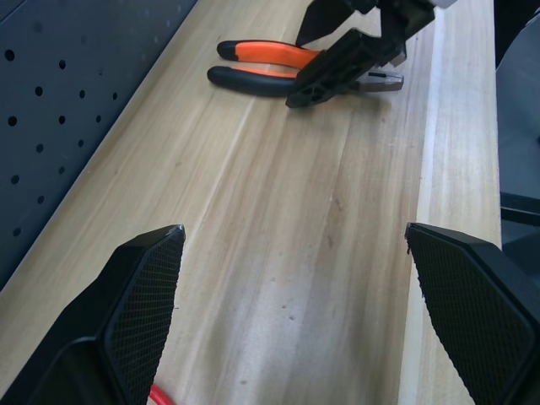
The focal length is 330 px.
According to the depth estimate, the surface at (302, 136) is 25.5 centimetres from the camera.
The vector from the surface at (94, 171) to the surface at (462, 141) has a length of 27.9 centimetres.
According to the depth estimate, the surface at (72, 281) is 20.6 centimetres from the camera.
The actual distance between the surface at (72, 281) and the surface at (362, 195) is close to 19.6 centimetres.
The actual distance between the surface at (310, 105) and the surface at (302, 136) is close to 2.4 centimetres.
